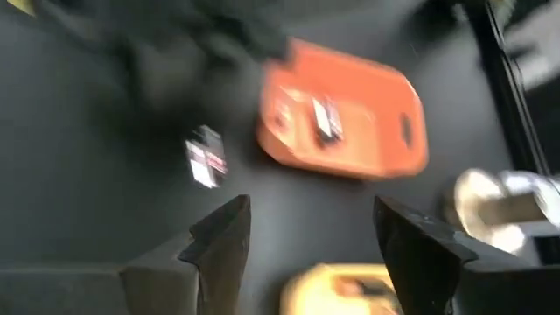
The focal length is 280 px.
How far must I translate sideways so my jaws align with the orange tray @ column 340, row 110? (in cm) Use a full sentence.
In the left-right direction, the orange tray is displaced from the claw by 5.4 cm right.

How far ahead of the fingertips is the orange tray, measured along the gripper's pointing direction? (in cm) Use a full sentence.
The remaining forward travel before the fingers are even with the orange tray is 21.5 cm.

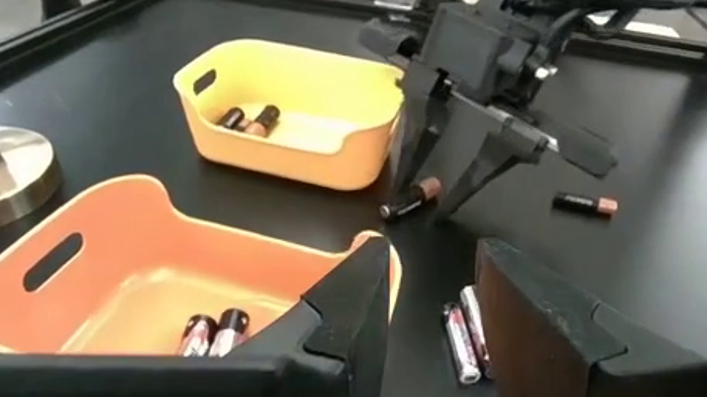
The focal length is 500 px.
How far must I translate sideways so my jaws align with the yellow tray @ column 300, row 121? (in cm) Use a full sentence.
In the left-right direction, the yellow tray @ column 300, row 121 is displaced from the claw by 8.7 cm left.

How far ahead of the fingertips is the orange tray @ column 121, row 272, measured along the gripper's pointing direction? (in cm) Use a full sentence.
The remaining forward travel before the fingers are even with the orange tray @ column 121, row 272 is 13.8 cm.

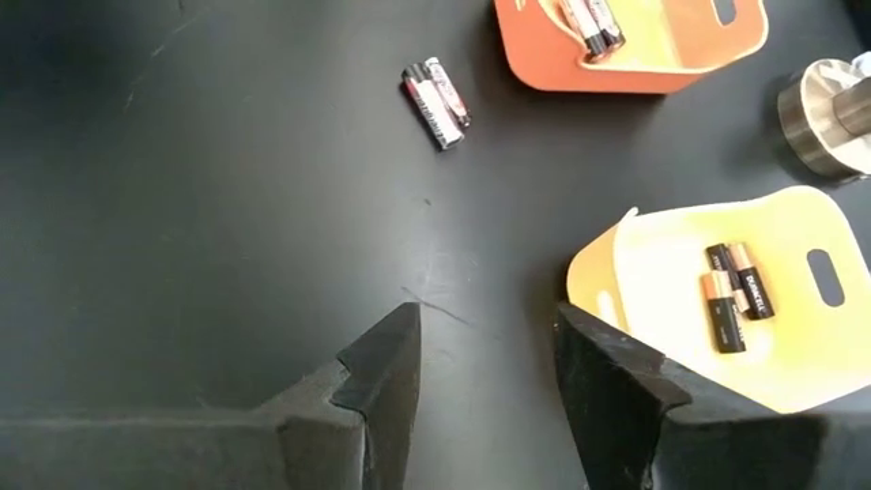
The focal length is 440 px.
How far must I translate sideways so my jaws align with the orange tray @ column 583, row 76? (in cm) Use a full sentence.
In the left-right direction, the orange tray @ column 583, row 76 is displaced from the claw by 7.3 cm right.

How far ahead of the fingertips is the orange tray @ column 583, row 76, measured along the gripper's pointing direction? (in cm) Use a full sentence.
The remaining forward travel before the fingers are even with the orange tray @ column 583, row 76 is 17.8 cm.

